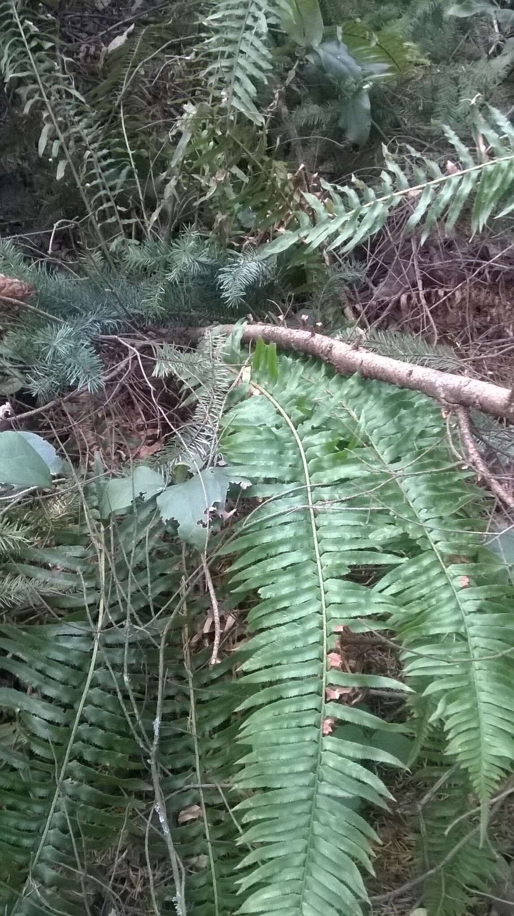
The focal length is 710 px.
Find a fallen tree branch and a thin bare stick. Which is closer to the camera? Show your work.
Fallen tree branch: at (479, 459), depth ~ 68.9 cm
Thin bare stick: at (214, 611), depth ~ 77.7 cm
Comparison: 68.9 < 77.7
Closer to the camera: fallen tree branch
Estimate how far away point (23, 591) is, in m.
0.801
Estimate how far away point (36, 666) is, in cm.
78.5
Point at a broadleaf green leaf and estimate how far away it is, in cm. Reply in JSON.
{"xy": [198, 502], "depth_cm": 76.3}
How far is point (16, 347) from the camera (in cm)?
94.6
